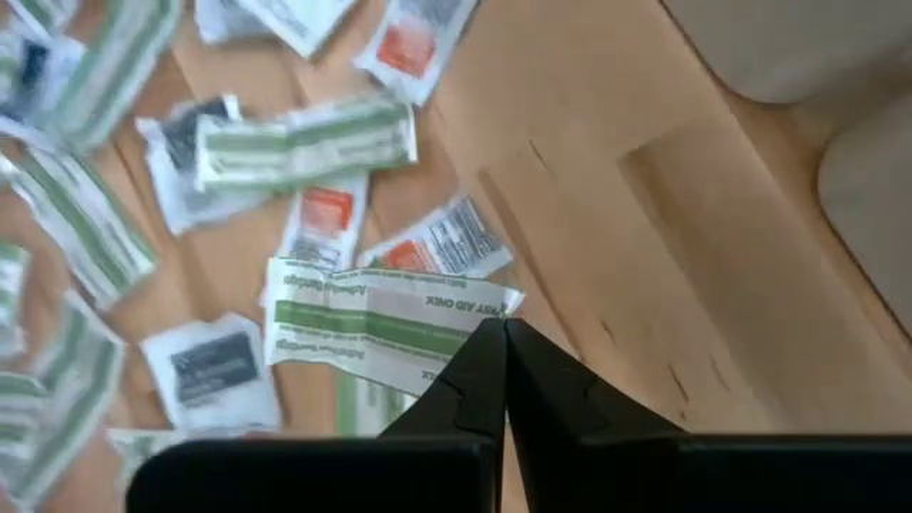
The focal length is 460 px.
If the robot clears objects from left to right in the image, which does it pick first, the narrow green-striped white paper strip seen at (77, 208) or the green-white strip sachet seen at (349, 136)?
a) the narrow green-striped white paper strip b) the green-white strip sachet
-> a
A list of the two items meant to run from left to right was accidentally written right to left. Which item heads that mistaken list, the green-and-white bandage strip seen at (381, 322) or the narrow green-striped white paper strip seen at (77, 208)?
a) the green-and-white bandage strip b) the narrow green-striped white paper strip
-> a
